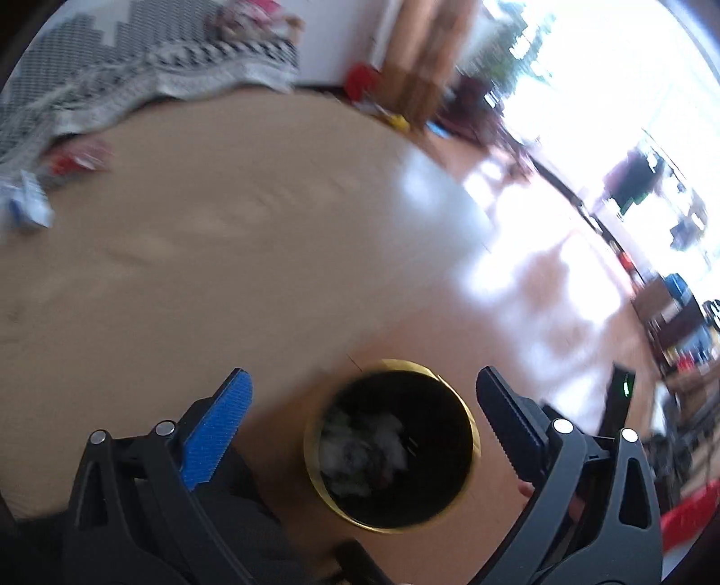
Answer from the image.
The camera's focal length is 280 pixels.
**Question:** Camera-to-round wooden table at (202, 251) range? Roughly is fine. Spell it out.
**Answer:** eighteen centimetres

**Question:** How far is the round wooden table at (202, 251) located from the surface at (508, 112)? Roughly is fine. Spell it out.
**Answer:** two hundred eighty centimetres

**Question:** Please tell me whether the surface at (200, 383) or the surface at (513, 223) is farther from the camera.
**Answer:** the surface at (513, 223)

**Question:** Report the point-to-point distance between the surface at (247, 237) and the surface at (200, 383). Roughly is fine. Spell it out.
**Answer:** eleven centimetres

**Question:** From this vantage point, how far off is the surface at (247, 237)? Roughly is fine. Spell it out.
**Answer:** twenty centimetres

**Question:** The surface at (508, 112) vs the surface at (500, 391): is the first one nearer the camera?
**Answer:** no

